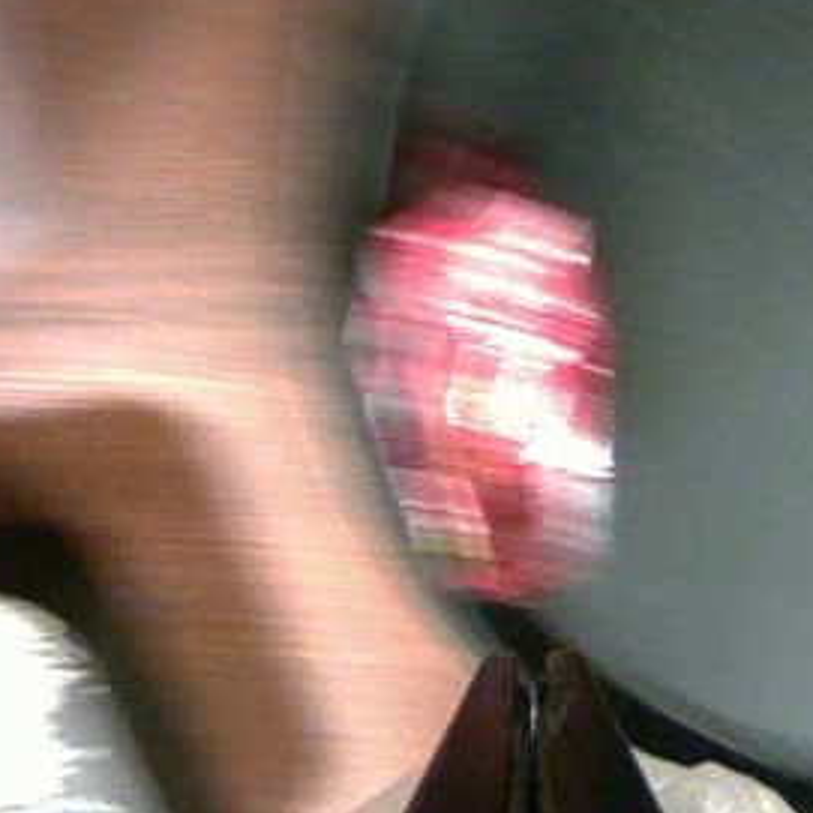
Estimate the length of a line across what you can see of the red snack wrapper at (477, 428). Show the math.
Real size: about 9.9 cm
Endpoints: (474, 592), (483, 154)
Apparent size = sqrt((483 - 474)^2 + (592 - 154)^2) = 438 px
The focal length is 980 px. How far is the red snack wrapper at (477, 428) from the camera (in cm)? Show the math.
Distance from the camera = focal length * real size / apparent size = 980 * 9.9 / 438 = 22.2 cm
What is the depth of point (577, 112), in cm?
20.5
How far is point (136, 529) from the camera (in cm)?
27.1
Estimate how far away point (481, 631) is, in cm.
26.3
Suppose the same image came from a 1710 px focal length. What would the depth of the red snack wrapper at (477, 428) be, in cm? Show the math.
Distance from the camera = focal length * real size / apparent size = 1710 * 9.9 / 438 = 38.7 cm
